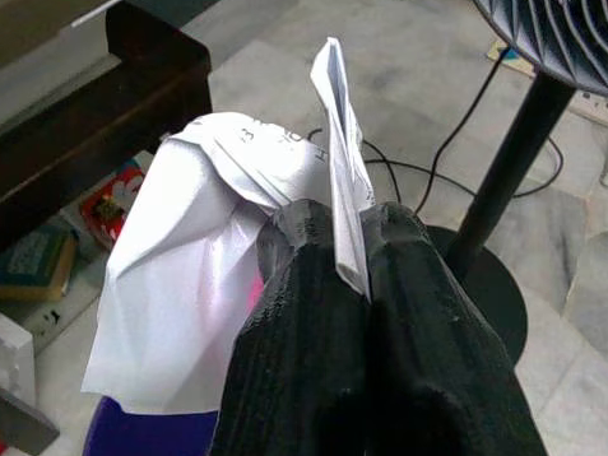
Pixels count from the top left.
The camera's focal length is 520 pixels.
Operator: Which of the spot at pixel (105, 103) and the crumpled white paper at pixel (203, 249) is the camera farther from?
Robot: The spot at pixel (105, 103).
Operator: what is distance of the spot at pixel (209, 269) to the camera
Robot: Roughly 11.9 cm.
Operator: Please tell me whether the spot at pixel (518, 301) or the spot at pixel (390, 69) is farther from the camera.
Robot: The spot at pixel (390, 69).
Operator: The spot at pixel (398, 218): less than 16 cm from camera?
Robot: Yes.
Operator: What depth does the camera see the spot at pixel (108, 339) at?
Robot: Roughly 11.5 cm.
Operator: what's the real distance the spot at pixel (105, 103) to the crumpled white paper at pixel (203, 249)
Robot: Roughly 38.7 cm.
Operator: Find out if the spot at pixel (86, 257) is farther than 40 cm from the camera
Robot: Yes.
